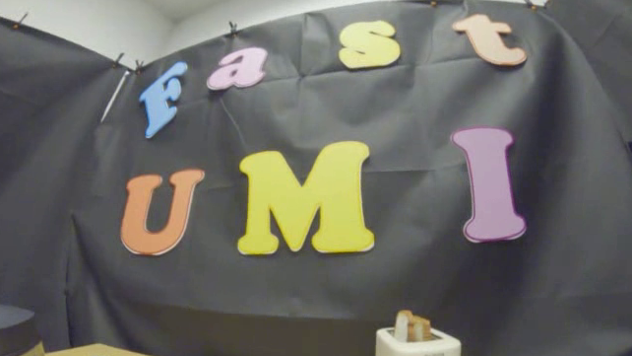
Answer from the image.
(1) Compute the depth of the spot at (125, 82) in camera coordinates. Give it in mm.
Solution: 1419
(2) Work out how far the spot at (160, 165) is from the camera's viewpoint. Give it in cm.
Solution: 103.3
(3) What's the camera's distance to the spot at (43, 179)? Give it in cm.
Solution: 94.5
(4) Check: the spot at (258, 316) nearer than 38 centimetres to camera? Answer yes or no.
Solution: no
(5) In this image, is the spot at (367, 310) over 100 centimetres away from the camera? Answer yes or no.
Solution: no
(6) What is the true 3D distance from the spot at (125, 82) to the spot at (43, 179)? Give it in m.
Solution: 0.735
